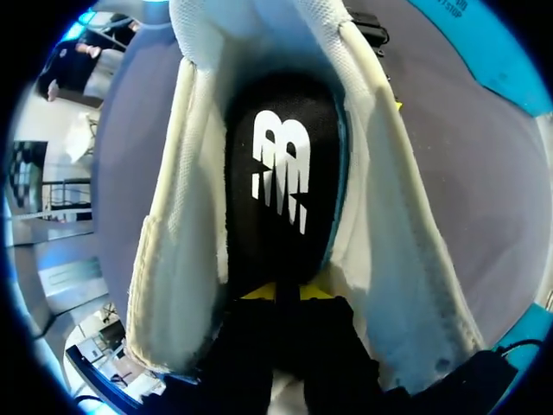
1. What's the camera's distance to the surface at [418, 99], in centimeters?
Approximately 10.0 cm.
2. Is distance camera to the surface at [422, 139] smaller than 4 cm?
Nope.
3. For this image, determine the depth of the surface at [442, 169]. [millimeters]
I'd estimate 102 mm.
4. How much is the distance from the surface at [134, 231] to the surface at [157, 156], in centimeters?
roughly 9.5 cm
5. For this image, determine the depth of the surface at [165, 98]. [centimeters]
Its depth is about 14.1 cm.
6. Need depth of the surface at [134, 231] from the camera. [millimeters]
Estimated at 159 mm.
